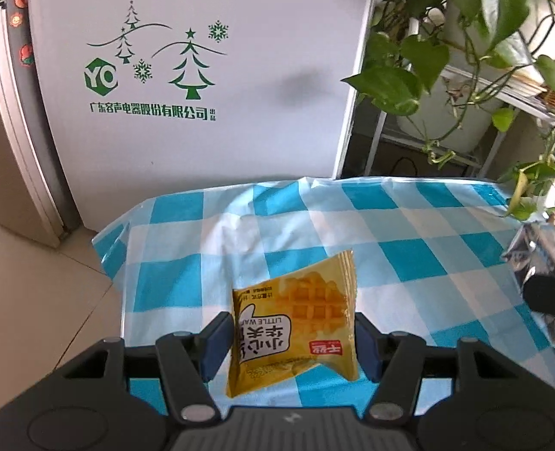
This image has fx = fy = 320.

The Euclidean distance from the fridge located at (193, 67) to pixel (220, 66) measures 1.4 inches.
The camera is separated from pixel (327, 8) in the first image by 10.0 inches.
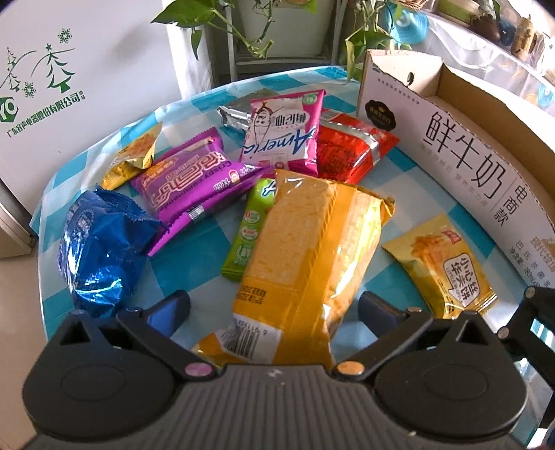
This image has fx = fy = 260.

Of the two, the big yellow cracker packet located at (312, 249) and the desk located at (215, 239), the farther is the desk.
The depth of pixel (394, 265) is 6.4 inches.
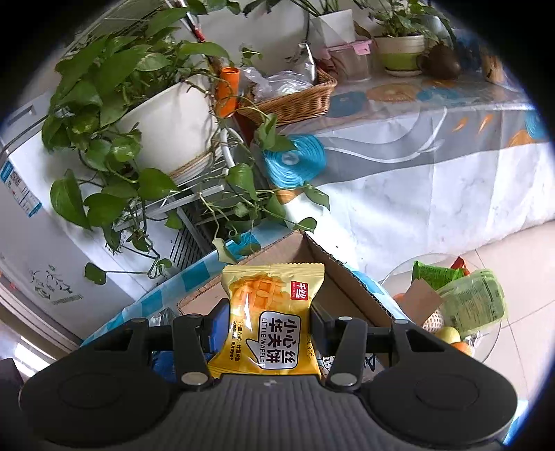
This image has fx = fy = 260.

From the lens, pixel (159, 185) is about 12.1 inches away.
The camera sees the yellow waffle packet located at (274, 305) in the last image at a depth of 4.9 inches.
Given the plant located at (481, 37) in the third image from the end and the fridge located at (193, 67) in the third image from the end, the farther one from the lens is the fridge.
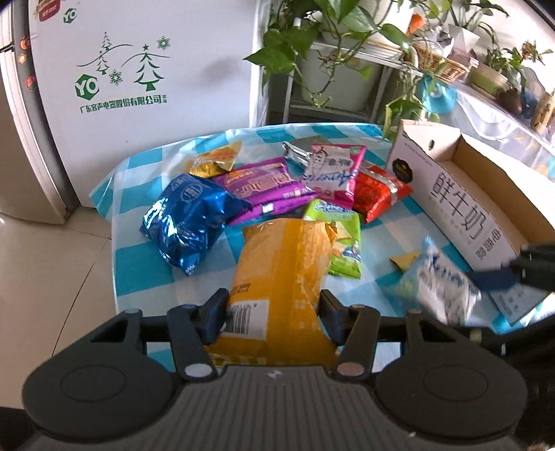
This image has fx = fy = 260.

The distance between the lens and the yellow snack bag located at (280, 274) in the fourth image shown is 4.9 inches.
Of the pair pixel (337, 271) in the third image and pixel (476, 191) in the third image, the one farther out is pixel (476, 191) in the third image.
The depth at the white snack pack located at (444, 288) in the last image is 5.3 inches.
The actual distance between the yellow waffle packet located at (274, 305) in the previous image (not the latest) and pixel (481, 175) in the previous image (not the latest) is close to 21.3 inches.
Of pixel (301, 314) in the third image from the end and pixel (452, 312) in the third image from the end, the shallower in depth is pixel (301, 314) in the third image from the end.
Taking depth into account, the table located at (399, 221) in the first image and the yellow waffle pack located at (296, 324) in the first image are 9.3 inches apart.
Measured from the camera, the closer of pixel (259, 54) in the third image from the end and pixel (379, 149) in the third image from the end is pixel (379, 149) in the third image from the end.
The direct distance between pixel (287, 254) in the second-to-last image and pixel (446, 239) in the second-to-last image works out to 17.6 inches.
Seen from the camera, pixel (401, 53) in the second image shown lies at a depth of 8.6 inches.
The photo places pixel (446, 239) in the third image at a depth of 20.5 inches.
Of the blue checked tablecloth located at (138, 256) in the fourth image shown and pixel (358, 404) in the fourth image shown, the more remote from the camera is the blue checked tablecloth located at (138, 256) in the fourth image shown.
